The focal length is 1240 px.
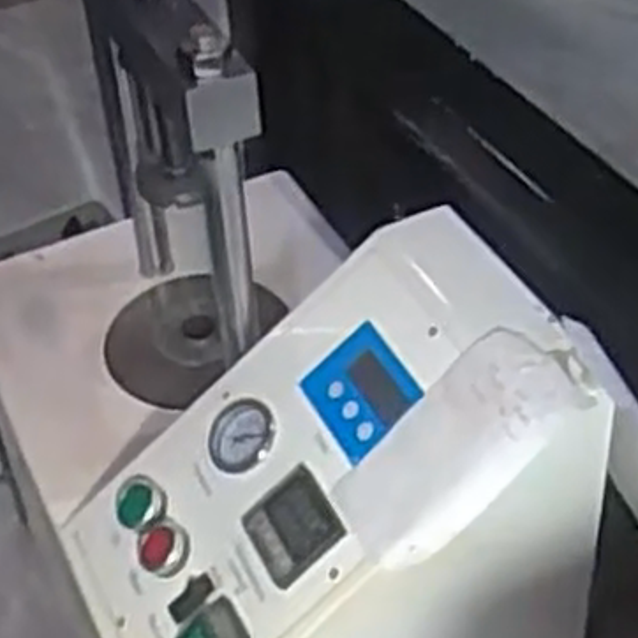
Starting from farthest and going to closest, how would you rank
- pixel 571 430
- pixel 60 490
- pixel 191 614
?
1. pixel 60 490
2. pixel 191 614
3. pixel 571 430

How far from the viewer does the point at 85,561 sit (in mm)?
758

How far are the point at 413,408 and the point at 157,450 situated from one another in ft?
0.578

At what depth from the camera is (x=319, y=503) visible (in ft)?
2.245

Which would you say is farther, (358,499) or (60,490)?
(60,490)

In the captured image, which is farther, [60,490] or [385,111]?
[385,111]

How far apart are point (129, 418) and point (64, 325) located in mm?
96

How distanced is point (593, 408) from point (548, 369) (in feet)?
0.112

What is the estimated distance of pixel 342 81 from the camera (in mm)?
967

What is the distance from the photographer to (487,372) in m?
0.654

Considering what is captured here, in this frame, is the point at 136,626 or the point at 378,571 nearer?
the point at 378,571

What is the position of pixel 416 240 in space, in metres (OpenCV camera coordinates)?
(0.059, -0.047, 0.739)

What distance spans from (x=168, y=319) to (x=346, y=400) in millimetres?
233

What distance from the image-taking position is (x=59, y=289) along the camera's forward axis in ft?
3.038

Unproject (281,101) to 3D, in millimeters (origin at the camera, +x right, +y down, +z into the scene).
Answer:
(-31, -176, 997)

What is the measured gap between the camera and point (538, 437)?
632 millimetres

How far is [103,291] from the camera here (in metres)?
0.926

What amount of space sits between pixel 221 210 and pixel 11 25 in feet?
6.180

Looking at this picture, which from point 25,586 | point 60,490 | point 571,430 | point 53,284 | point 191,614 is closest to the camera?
point 571,430

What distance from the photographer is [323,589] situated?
663 millimetres

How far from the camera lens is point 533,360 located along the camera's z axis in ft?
2.176

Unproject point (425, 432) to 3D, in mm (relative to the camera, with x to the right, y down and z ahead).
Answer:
(57, 61, 666)

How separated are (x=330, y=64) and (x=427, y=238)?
0.282m
